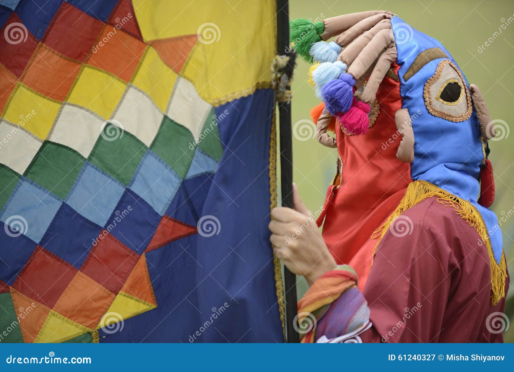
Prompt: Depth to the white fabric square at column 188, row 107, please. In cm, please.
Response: 109.7 cm.

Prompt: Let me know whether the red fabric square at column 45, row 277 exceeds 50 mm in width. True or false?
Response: true

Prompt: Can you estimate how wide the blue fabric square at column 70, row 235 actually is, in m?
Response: My estimate is 0.092 m.

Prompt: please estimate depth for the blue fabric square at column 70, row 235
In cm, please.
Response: It's about 109.6 cm away.

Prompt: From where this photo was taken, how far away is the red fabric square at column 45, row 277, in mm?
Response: Roughly 1095 mm.

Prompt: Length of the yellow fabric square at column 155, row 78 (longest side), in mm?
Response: Around 95 mm, longest side.

